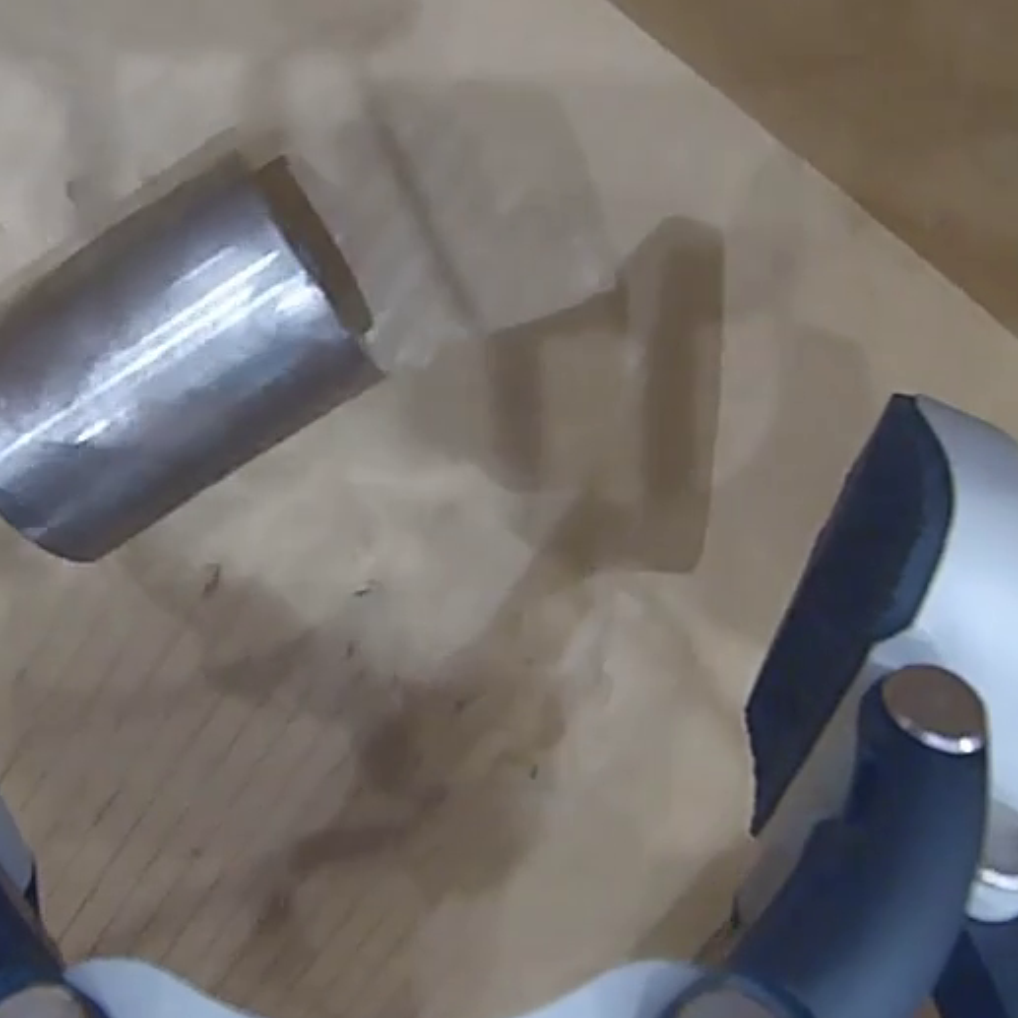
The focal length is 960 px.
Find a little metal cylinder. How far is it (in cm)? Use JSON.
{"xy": [152, 359], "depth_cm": 12.0}
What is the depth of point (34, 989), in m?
0.061
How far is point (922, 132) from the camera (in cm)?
12.0
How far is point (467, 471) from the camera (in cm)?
16.9
